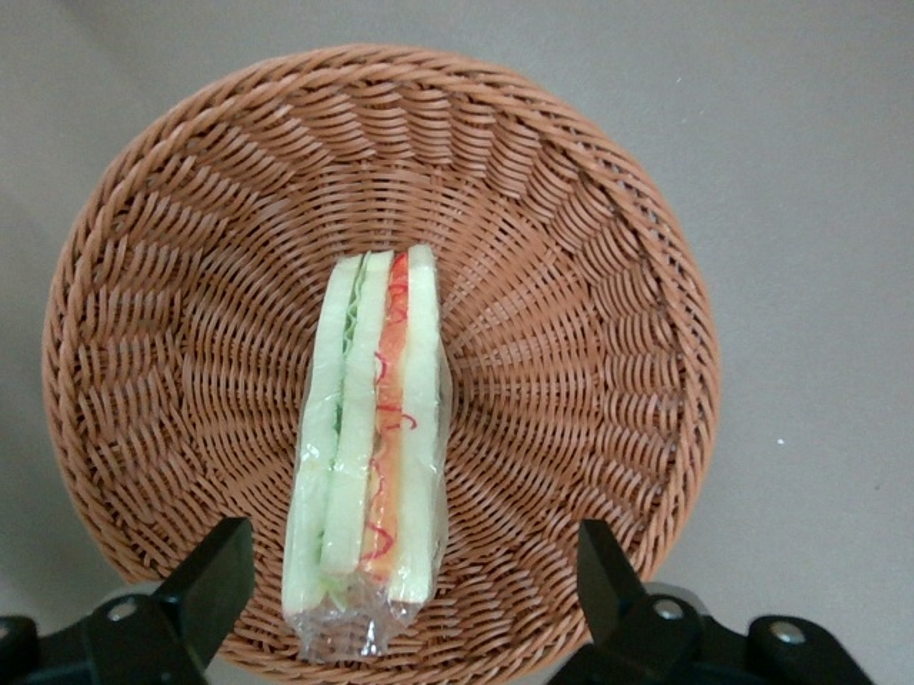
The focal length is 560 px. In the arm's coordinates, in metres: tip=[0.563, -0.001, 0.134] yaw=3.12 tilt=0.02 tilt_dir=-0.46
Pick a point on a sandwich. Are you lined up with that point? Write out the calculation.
Sandwich: pixel (373, 444)
Where the gripper would land: (426, 490)
Gap right in the picture ≈ -0.018 m
Gap up in the picture ≈ 0.014 m
Picture right, in the arm's axes = (cos(yaw), sin(yaw)) = (cos(3.12), sin(3.12)) = (-1.000, 0.022)
Picture up, in the arm's axes = (-sin(yaw), cos(yaw)) = (-0.022, -1.000)
Move = gap right × picture right + gap up × picture up = -0.018 × (-1.000, 0.022) + 0.014 × (-0.022, -1.000) = (0.018, -0.014) m
New position = tip + move = (0.563, -0.001) + (0.018, -0.014) = (0.581, -0.015) m
Length of the move = √(0.018² + (-0.014)²) = 0.023 m
Lined up (within 0.02 m)? 0.023 ≥ 0.02, so no
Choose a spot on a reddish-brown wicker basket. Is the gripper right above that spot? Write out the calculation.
Reddish-brown wicker basket: pixel (600, 300)
Where the gripper would land: (426, 490)
Gap right in the picture ≈ 0.080 m
Gap up in the picture ≈ 0.058 m
Picture right, in the arm's axes = (cos(yaw), sin(yaw)) = (cos(3.12), sin(3.12)) = (-1.000, 0.022)
Picture up, in the arm's axes = (-sin(yaw), cos(yaw)) = (-0.022, -1.000)
Move = gap right × picture right + gap up × picture up = 0.080 × (-1.000, 0.022) + 0.058 × (-0.022, -1.000) = (-0.081, -0.056) m
New position = tip + move = (0.563, -0.001) + (-0.081, -0.056) = (0.482, -0.057) m
Length of the move = √((-0.081)² + (-0.056)²) = 0.098 m
Lined up (within 0.02 m)? 0.098 ≥ 0.02, so no
